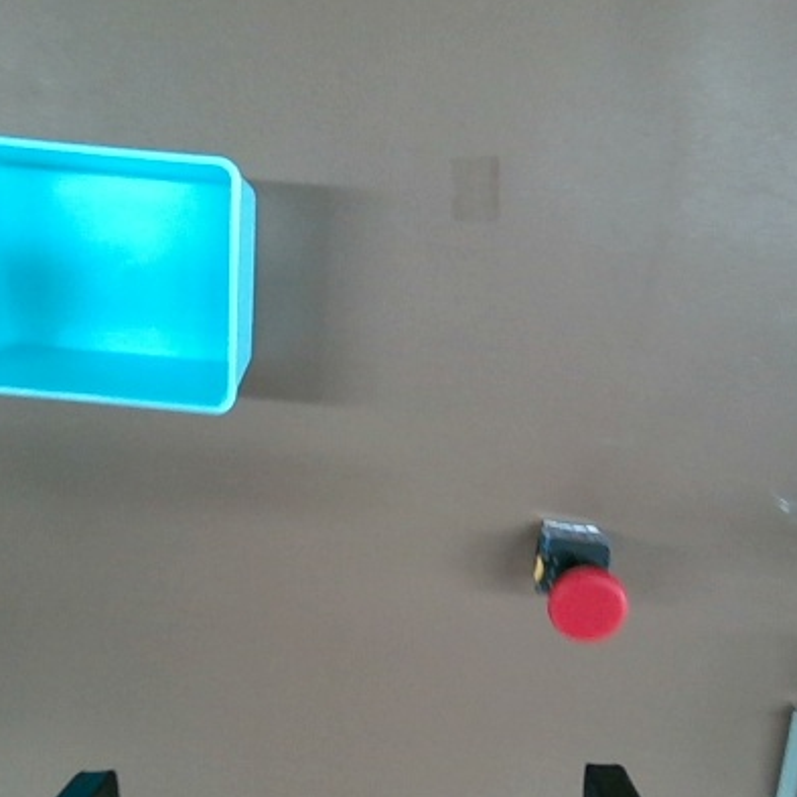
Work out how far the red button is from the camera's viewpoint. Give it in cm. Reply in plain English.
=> In camera coordinates, the red button has a depth of 38 cm.
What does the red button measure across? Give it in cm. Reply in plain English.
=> The breadth of the red button is about 4 cm.
